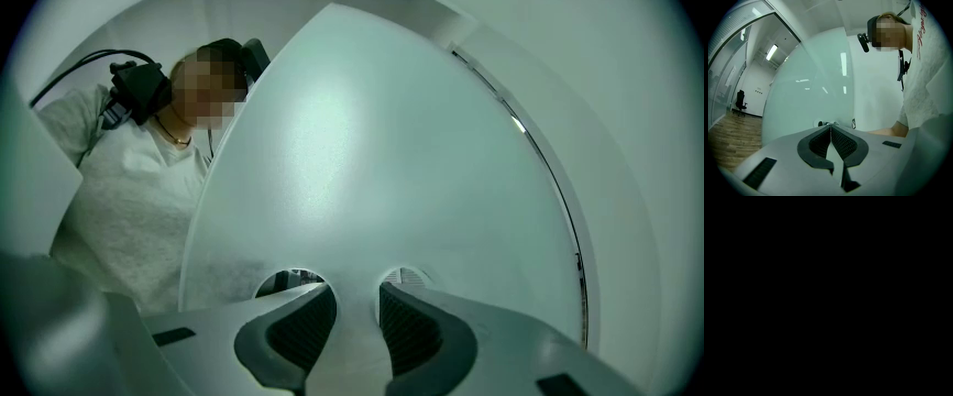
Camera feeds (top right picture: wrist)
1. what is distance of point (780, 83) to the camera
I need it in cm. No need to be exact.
It's 56 cm away.
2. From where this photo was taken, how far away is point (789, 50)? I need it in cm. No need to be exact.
Estimated at 64 cm.
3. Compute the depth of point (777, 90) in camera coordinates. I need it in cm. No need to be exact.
It's 54 cm away.
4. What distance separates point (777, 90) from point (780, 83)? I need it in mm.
About 84 mm, straight-line.
